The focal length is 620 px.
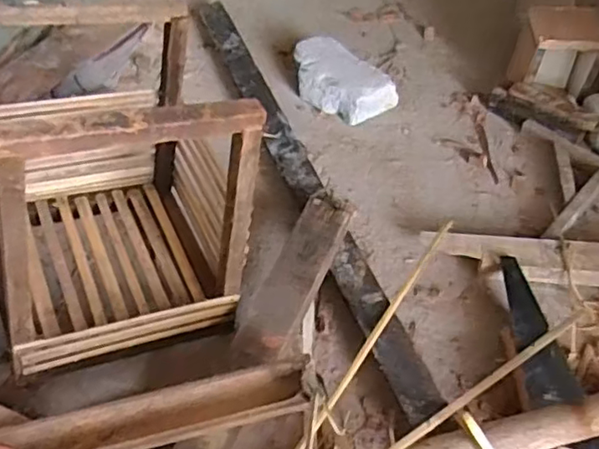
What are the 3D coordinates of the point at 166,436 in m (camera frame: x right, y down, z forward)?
(-0.142, 0.227, 0.663)

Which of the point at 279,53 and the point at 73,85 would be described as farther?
the point at 279,53

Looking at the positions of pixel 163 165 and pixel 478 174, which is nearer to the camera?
pixel 163 165

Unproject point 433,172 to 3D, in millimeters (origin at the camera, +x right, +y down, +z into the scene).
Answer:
(239, -93, 1102)

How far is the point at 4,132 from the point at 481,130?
868mm

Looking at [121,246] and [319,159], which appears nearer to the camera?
[121,246]

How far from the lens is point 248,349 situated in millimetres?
785

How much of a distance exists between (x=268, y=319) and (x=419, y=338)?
9.05 inches

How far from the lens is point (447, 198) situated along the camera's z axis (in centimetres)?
106.9

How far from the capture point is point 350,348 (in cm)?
86.4

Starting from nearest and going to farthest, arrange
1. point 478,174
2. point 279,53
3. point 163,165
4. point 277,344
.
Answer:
point 277,344 < point 163,165 < point 478,174 < point 279,53

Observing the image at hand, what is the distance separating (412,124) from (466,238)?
30.9 cm

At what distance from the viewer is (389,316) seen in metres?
0.830

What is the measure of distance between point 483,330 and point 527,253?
5.42 inches

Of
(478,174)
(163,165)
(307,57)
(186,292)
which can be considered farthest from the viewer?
(307,57)

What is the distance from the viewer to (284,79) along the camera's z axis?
126.7 cm

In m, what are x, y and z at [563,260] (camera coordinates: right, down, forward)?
(0.394, 0.054, 0.924)

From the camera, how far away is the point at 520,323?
84.6 centimetres

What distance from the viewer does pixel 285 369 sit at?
2.309ft

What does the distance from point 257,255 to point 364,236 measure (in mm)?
175

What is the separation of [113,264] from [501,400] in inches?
22.62

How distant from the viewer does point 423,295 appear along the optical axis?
93.3 cm

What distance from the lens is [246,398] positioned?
27.32 inches
